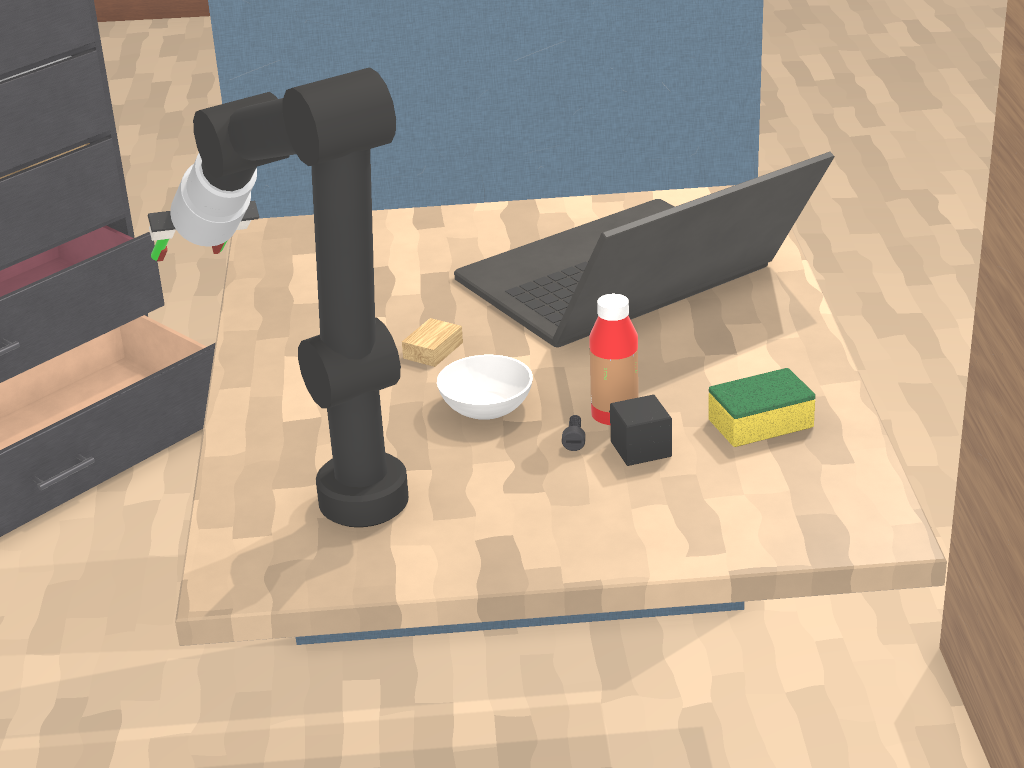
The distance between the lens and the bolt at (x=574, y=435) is 1.70 metres.
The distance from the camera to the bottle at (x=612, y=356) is 1.71 metres.
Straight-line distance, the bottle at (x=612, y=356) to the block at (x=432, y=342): 0.24 metres.
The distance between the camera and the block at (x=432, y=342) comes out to 1.86 metres.
